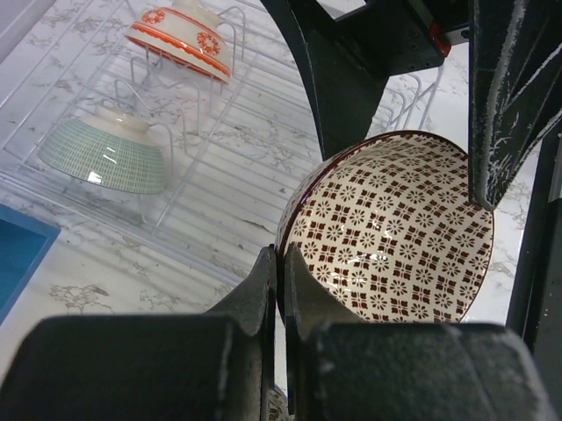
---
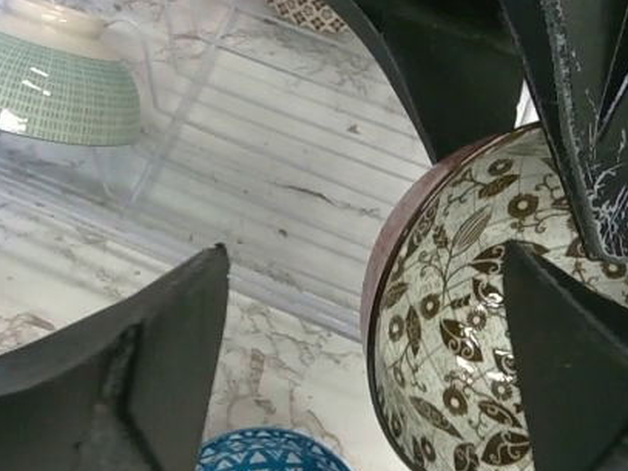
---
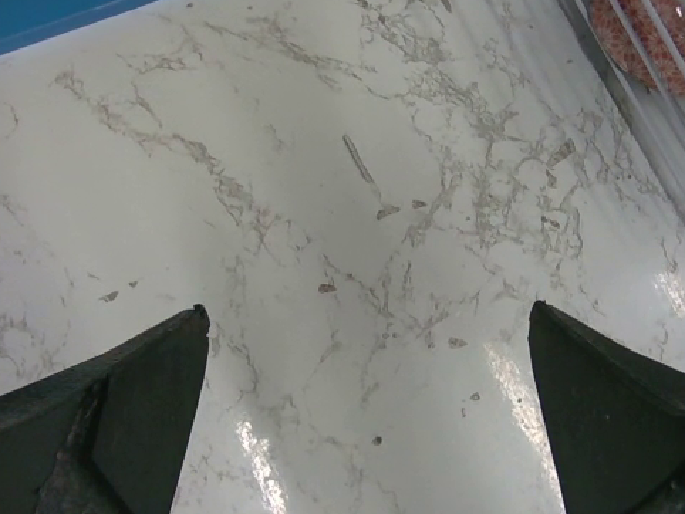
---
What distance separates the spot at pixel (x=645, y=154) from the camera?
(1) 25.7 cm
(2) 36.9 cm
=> 2
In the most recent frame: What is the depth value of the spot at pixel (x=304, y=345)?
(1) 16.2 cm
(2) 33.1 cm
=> 2
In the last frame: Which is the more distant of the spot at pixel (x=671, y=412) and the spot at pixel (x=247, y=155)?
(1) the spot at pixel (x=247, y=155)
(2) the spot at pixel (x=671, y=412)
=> 1
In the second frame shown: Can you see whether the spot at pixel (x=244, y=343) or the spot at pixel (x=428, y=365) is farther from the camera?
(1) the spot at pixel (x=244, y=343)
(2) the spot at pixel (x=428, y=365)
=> 1
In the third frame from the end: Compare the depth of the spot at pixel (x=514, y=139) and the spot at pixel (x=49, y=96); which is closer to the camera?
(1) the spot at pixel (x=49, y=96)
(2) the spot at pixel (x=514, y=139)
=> 2
